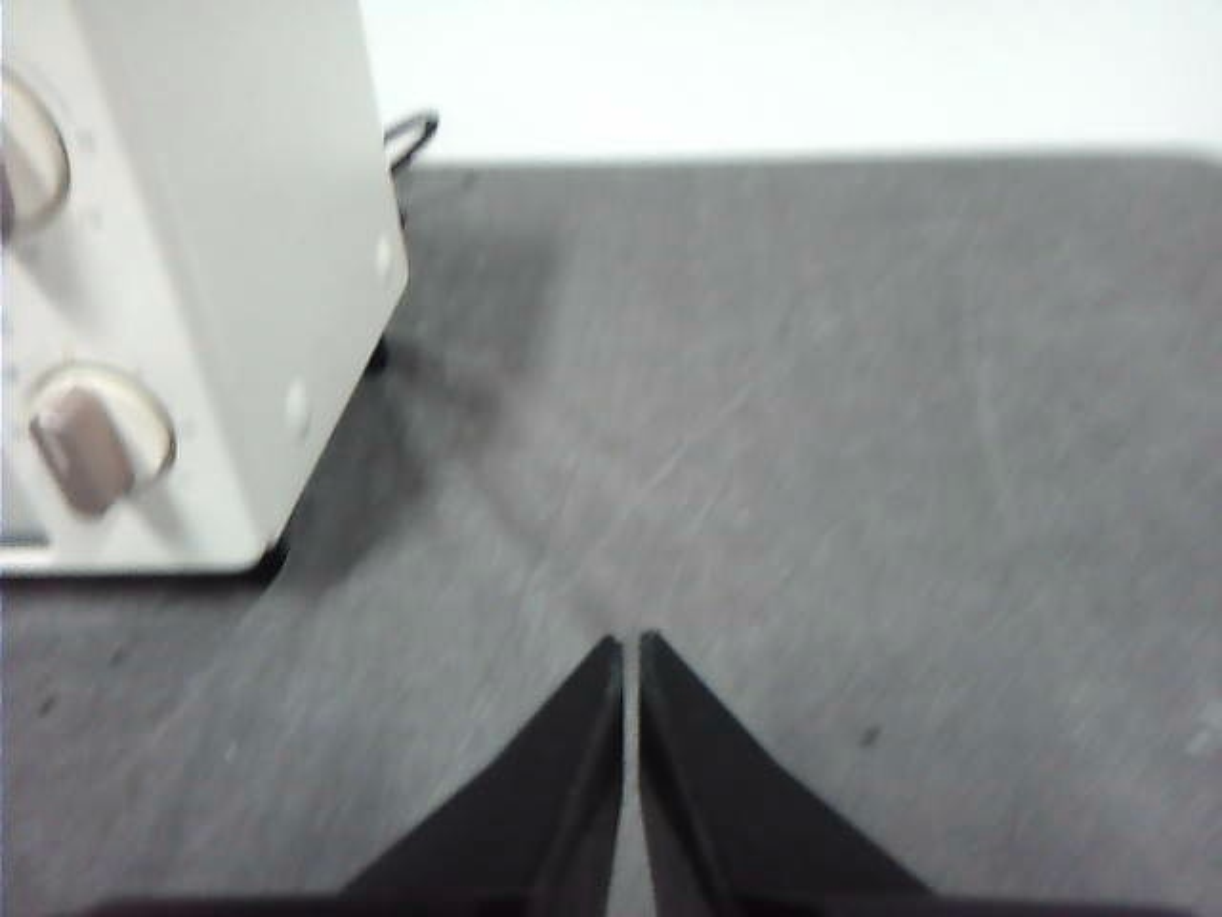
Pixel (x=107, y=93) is 16.3 cm above the table.
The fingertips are 11.0 cm off the table.
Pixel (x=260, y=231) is 11.3 cm above the table.
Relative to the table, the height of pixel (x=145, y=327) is 10.8 cm.
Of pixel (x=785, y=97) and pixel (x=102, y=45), pixel (x=785, y=97) is lower.
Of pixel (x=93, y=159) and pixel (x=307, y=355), pixel (x=93, y=159) is higher.
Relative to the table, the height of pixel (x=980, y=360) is 0.0 cm.
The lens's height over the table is 20.6 cm.
